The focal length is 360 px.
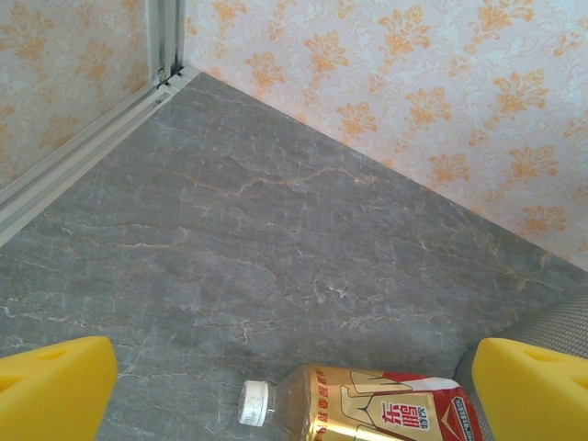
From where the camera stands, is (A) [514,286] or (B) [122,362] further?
(A) [514,286]

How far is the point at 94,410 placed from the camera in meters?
0.085

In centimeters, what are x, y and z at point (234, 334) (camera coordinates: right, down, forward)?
(-4.9, 10.3, 32.6)

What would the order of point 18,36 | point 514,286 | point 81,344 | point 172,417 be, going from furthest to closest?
1. point 514,286
2. point 18,36
3. point 172,417
4. point 81,344

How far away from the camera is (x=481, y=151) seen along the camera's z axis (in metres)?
0.450

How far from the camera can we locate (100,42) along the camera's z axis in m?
0.413

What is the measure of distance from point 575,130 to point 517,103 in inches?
2.71

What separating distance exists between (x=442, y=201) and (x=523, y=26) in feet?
0.732

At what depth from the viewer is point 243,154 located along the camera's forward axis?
447 millimetres

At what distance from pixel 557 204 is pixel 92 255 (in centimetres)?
54.3

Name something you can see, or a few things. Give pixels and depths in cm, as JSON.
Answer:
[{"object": "gold-labelled bottle", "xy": [367, 409], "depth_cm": 26.0}]

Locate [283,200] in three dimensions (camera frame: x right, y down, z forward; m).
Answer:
(-0.007, -0.024, 0.425)

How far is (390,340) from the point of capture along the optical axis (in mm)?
364

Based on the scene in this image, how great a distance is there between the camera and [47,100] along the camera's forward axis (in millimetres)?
385

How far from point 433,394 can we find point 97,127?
0.462 meters

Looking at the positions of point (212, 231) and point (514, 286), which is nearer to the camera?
point (212, 231)

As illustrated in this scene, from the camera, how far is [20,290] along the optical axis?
298mm

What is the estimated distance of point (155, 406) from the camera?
0.917 feet
